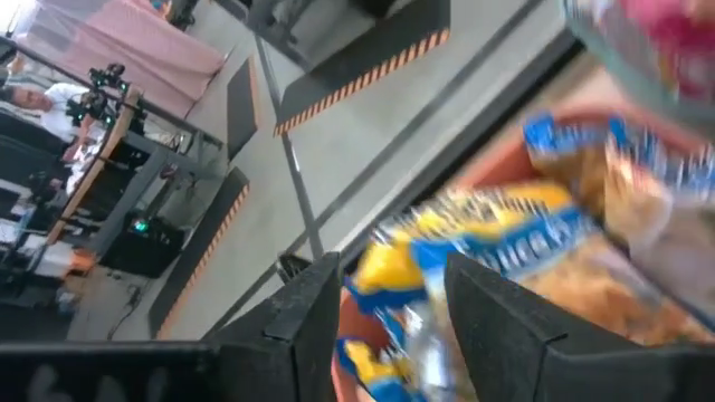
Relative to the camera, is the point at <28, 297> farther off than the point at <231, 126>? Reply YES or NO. YES
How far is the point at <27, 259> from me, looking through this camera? roughly 4.26 metres
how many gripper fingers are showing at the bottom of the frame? Two gripper fingers are showing.
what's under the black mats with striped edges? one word Floor
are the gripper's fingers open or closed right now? The fingers are open, with a gap between them.
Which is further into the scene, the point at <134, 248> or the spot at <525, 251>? the point at <134, 248>
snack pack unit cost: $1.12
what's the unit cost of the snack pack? The snack pack's unit cost is $1.12.
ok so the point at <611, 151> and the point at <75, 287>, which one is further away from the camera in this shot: the point at <75, 287>
